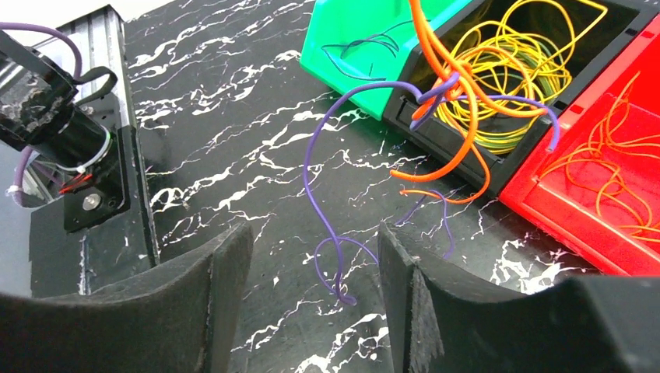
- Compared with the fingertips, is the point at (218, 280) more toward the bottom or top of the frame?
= bottom
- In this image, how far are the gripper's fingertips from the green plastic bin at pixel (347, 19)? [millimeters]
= 292
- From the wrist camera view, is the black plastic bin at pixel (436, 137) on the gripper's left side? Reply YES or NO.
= NO
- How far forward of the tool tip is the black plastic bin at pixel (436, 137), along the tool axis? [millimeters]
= 130
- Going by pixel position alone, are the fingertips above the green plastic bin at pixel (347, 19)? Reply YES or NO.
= NO
